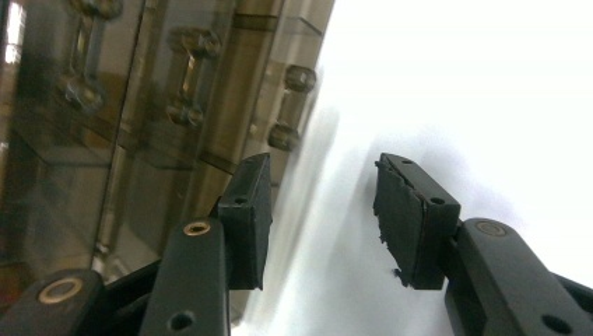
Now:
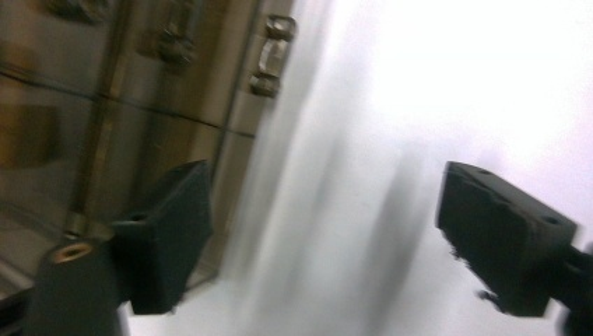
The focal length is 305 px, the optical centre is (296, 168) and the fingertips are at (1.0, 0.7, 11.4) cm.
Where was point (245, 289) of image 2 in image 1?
[266, 328]
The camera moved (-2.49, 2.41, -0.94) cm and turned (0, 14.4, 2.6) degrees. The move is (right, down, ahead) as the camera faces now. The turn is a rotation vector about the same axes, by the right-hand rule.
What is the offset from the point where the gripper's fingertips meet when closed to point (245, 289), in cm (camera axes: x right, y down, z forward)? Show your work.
Same point in image 1: (266, 328)
Lens distortion: small
Without the rotation = (266, 328) rotated by (0, -14.4, -2.6) degrees = (193, 340)
Disparity in x = 193 - 245 = -52 px
Pixels from centre = 193 - 296 = -103 px
Depth = (focal length · move right - pixels from centre · move ahead) / disparity = (305 · (-2.49) - (-103) · (-0.94)) / (-52) = (-759.45 - 96.82) / (-52) = -856.27 / (-52) = 16.5 cm
Right of the camera = (x - centre x) · depth / focal length = (245 - 296) · 16.5 / 305 = -2.8 cm
Down from the camera = (y - centre y) · depth / focal length = (289 - 168) · 16.5 / 305 = 6.5 cm
Offset = (right, down, depth) - fingertips = (-2.8, 6.5, 16.5) - (1.0, 0.7, 11.4) = (-3.8, 5.8, 5.1) cm
Is that point where the fingertips would close? no
